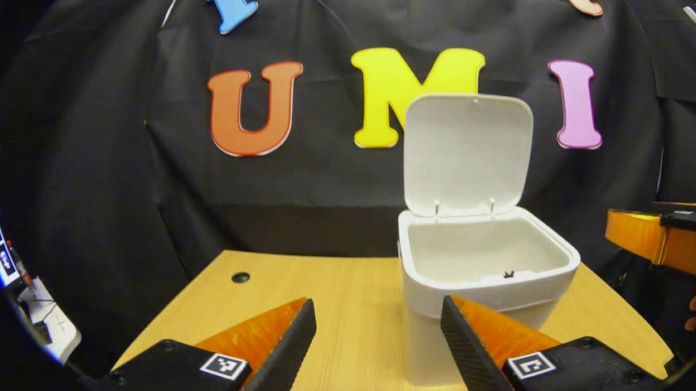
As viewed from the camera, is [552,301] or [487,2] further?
[487,2]

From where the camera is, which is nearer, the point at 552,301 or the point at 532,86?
the point at 552,301

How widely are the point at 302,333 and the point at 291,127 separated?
61.5 centimetres

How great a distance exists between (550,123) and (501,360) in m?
0.728

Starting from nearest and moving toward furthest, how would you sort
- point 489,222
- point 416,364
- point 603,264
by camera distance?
point 416,364 < point 489,222 < point 603,264

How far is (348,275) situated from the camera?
0.606 meters

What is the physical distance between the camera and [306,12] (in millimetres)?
565

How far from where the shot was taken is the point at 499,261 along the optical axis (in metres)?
0.362

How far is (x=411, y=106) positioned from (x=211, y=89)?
2.141ft

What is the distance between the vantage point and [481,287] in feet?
0.620

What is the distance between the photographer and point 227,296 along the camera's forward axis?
51.4 cm

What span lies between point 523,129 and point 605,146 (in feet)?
1.692

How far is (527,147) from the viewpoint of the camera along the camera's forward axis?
30.5 cm

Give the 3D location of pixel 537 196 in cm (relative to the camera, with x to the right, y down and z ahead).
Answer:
(52.7, 0.7, 60.4)

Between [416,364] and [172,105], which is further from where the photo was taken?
[172,105]

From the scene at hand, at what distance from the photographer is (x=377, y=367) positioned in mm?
331

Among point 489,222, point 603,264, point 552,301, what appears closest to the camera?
point 552,301

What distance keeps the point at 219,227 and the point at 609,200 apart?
123.0 centimetres

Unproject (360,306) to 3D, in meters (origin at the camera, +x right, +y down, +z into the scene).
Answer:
(0.019, 0.252, 0.491)

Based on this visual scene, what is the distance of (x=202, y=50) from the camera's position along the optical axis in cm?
63.7

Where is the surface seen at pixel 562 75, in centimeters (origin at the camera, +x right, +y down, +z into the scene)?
(55.4, -36.8, 46.2)

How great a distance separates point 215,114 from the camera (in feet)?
2.228

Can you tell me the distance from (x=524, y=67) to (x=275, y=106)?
679 millimetres
